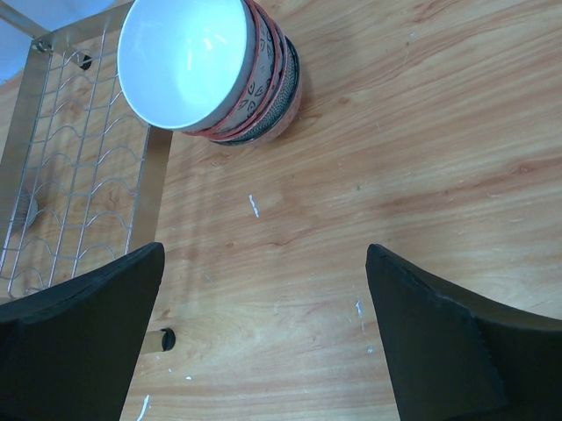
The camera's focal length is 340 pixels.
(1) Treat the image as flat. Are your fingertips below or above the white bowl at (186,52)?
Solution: Below
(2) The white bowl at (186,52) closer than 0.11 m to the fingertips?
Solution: No
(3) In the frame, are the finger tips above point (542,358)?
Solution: Yes
